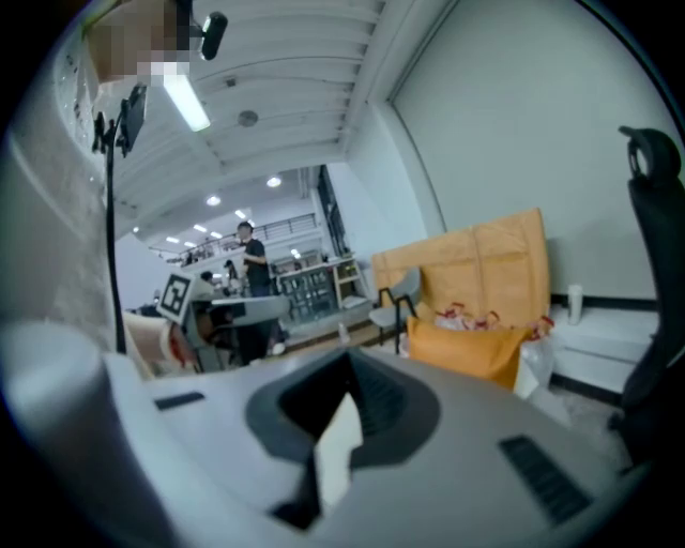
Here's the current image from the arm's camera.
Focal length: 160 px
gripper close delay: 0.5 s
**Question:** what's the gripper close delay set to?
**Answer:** 0.5 s

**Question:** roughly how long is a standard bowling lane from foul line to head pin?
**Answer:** 60 feet, about 18.3 m

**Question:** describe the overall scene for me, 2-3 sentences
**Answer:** A fisheye view of a bright indoor workspace with a white ceiling and several lights on. A grey surface with a dark recess fills the foreground, with a large tan panel-like object, an orange item and a grey chair behind it. Further back there's someone in dark clothes, some furniture and a railing along an upper level.

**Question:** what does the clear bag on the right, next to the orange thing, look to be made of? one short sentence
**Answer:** It looks like thin, see-through plastic.

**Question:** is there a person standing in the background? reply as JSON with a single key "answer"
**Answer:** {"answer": "yes"}

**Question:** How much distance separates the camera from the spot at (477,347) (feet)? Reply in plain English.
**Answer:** 1.0 ft or so.

